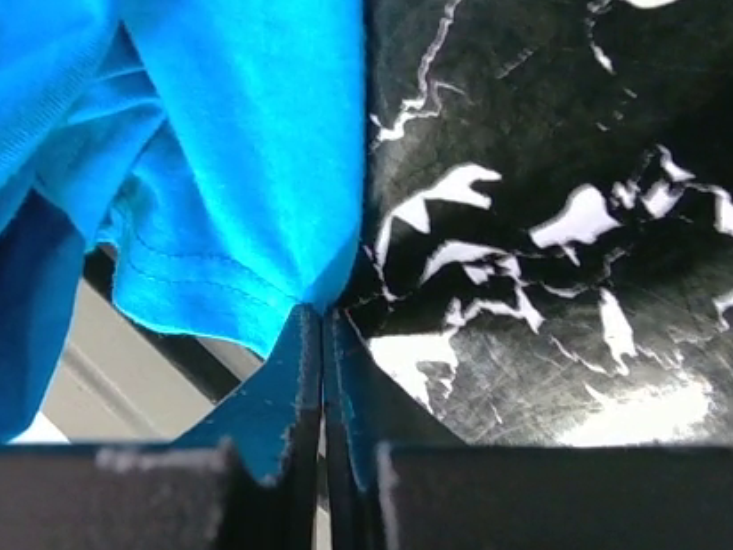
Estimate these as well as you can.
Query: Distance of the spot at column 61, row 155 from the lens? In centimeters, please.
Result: 13.1 centimeters
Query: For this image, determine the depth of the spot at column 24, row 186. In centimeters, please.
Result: 11.7 centimeters
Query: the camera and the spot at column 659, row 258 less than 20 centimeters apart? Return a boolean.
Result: true
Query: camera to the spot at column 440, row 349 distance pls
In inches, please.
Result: 5.5 inches
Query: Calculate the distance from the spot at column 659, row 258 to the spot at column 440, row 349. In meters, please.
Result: 0.049 meters
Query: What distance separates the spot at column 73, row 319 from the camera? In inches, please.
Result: 8.8 inches
